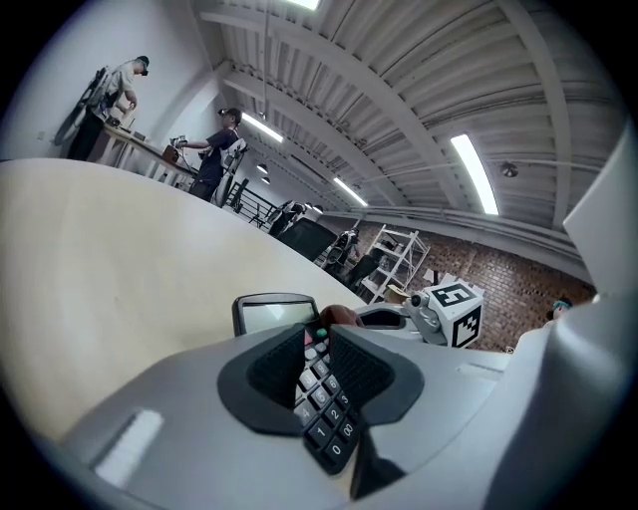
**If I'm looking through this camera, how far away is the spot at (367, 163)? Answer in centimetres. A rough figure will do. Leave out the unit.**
301

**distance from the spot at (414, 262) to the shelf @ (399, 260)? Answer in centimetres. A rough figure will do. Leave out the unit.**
64

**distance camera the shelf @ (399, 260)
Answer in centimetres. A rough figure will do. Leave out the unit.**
251

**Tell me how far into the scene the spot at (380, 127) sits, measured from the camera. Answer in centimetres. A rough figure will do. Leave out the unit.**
202

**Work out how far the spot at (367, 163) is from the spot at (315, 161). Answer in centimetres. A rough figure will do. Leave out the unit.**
200

